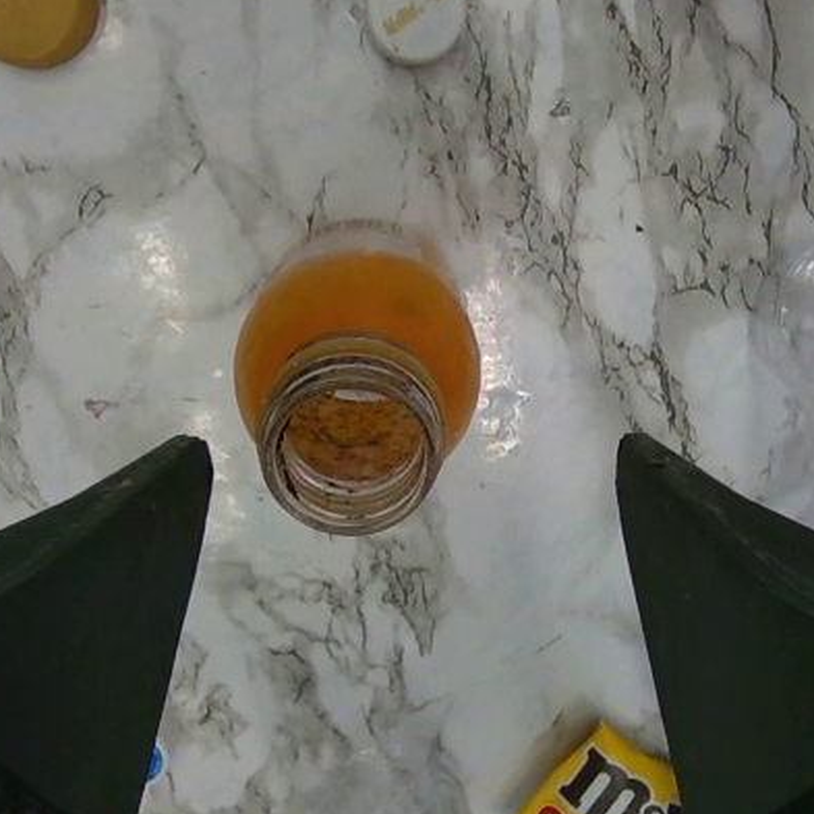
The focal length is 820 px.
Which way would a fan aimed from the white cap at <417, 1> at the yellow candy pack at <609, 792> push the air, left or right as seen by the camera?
Right

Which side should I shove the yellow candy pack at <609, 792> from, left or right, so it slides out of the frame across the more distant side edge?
Right

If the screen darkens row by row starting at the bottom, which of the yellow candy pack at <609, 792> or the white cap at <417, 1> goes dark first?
The yellow candy pack

